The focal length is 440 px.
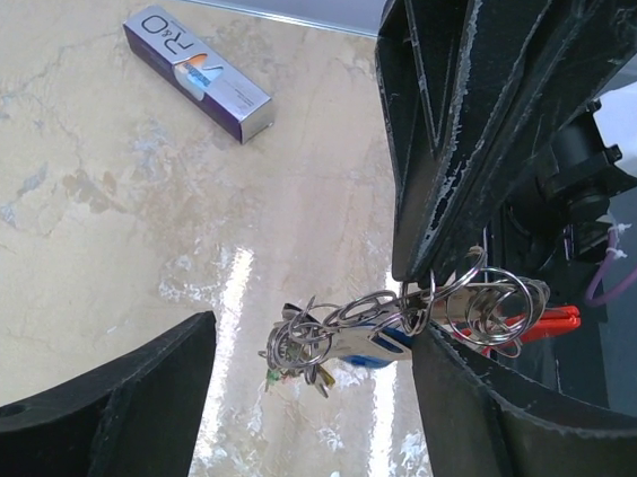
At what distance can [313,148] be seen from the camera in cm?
50.7

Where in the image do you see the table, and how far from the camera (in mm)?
(80,224), 441 mm

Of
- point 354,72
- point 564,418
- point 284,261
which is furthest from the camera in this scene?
point 354,72

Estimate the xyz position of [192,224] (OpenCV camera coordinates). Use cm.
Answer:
(-12.8, -1.4, 45.3)

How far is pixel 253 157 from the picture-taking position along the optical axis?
0.494m

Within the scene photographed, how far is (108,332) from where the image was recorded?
40.2 cm

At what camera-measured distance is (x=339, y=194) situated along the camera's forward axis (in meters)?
0.486

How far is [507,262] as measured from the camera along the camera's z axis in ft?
1.503

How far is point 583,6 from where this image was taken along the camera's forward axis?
8.6cm

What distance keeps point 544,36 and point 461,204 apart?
0.040 metres

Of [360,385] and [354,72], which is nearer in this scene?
[360,385]

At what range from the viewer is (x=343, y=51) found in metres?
0.574

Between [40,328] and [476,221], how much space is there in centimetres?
41.6

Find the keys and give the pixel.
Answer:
(306,343)

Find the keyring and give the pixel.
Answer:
(478, 306)

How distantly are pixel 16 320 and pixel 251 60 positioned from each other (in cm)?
38.0

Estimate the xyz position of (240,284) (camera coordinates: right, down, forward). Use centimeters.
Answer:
(-7.6, 4.5, 43.3)

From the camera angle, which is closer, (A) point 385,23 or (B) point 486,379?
(B) point 486,379

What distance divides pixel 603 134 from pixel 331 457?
0.354 meters

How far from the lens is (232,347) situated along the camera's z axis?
1.335 feet
